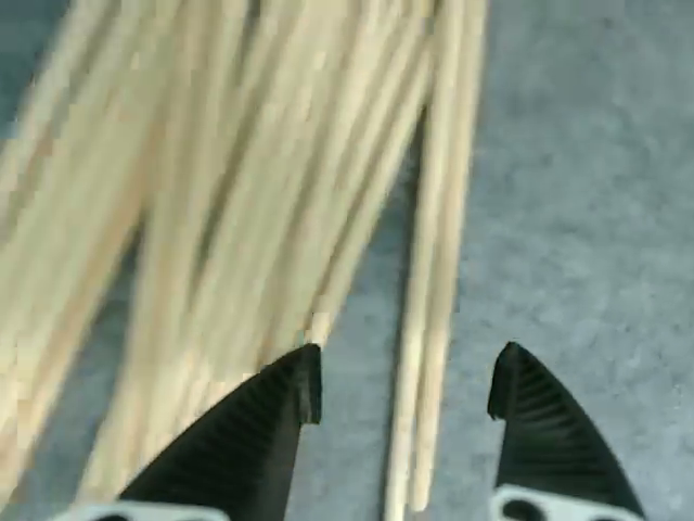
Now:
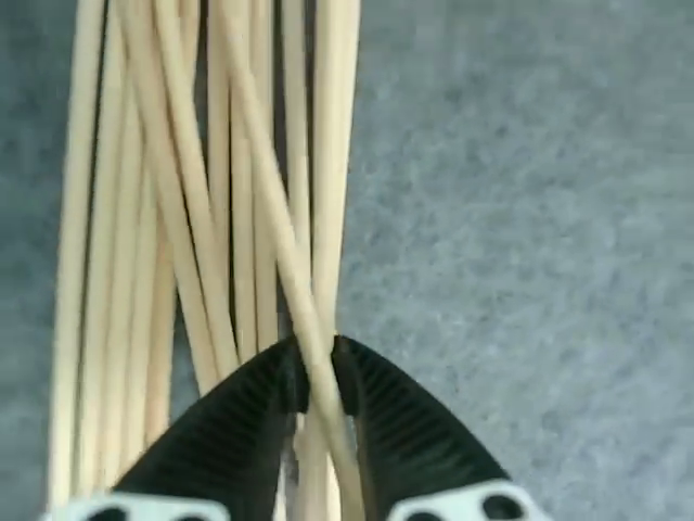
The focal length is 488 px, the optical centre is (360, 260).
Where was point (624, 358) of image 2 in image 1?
hidden
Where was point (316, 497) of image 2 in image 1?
hidden
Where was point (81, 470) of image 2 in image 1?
out of view
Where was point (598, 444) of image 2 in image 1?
hidden
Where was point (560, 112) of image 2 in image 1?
[606, 145]
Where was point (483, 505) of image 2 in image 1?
on the gripper
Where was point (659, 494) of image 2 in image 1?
out of view
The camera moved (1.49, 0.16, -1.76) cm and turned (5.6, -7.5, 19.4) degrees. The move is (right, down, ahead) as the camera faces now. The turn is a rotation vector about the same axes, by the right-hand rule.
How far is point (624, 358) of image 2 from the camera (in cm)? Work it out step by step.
Same point in image 1: hidden, so can't triangulate
Depth ≈ 16.6 cm
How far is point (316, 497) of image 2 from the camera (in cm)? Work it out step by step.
Same point in image 1: hidden, so can't triangulate
Depth ≈ 13.2 cm
